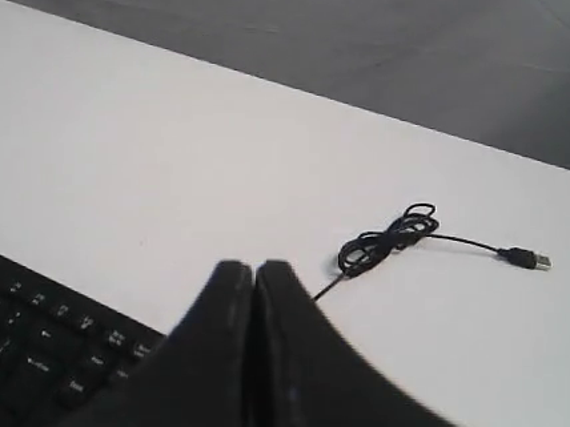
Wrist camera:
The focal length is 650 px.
Query: how far away is the spot at pixel 205,168 from the camera in this shot
Result: That's 596 mm.
Query: Can you tell how far the spot at pixel 165,381 is from the camera?
Result: 75 mm from the camera.
Query: What distance is the spot at pixel 440,67 from the camera at?
Result: The camera is 1049 mm from the spot at pixel 440,67.
Query: Need to know the nearer one: the spot at pixel 177,385 or the spot at pixel 488,93.
Result: The spot at pixel 177,385, by the look of it.
Query: The spot at pixel 429,237 vs the spot at pixel 29,329: is the first one nearer the camera?
Result: no
Query: Measure the straight-line distance from the spot at pixel 488,93 to the spot at pixel 177,385.
Result: Around 1041 mm, point to point.
Query: The spot at pixel 205,168 is how far from the spot at pixel 440,67?
Result: The distance is about 587 mm.
Query: Find the real distance, not the image one, between the spot at pixel 165,381 and the spot at pixel 429,237.
Result: roughly 502 mm
